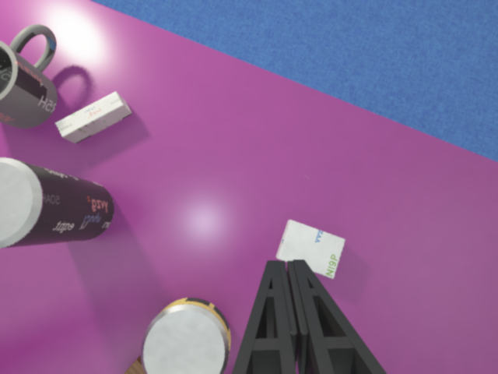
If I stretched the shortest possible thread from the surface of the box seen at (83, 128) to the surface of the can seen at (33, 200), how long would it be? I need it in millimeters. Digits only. 46
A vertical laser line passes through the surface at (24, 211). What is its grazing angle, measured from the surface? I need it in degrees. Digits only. 90
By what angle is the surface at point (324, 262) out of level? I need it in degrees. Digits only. 0
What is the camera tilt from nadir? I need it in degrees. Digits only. 8
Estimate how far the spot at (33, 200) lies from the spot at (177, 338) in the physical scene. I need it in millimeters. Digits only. 174
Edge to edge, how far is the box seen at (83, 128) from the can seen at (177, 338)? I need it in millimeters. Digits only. 211
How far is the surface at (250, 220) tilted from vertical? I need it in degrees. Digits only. 90
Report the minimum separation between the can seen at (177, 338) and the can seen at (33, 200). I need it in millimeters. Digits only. 106
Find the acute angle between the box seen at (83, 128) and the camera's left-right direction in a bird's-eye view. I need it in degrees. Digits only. 30
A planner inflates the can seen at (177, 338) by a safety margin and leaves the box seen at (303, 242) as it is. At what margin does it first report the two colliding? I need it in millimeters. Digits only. 82
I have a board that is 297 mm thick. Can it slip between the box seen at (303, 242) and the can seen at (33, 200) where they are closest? no
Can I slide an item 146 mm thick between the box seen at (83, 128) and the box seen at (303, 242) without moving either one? yes
